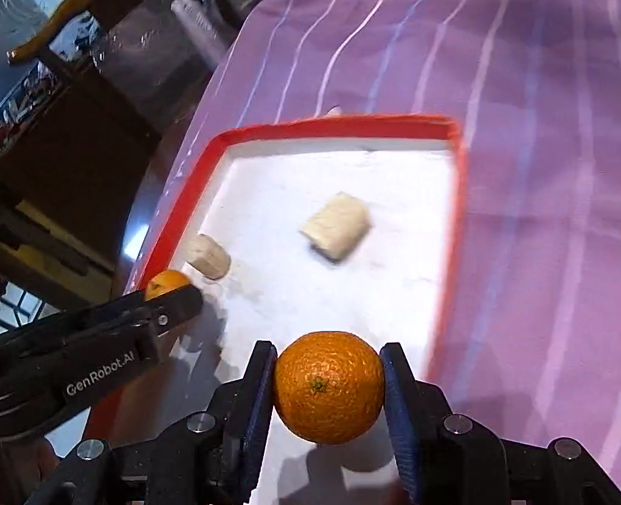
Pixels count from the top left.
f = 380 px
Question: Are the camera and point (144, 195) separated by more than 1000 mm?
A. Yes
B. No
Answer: B

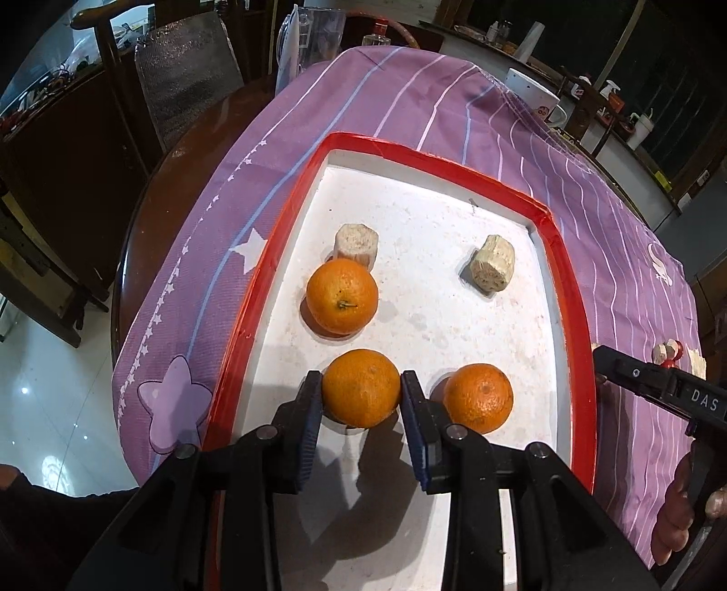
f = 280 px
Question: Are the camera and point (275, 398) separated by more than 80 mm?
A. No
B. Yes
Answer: B

